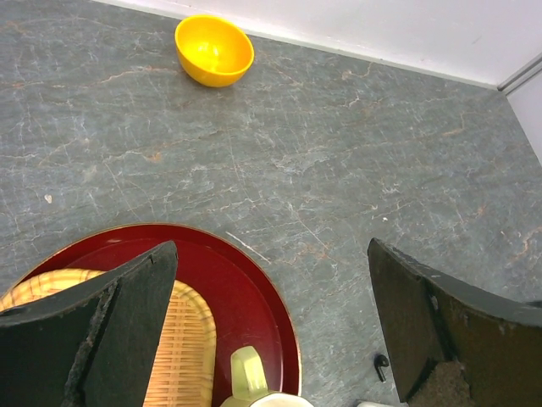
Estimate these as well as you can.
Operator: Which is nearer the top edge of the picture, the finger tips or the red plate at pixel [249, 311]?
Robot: The finger tips.
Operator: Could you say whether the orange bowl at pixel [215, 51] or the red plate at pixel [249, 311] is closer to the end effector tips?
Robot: The red plate.
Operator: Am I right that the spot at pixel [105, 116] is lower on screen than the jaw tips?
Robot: No.
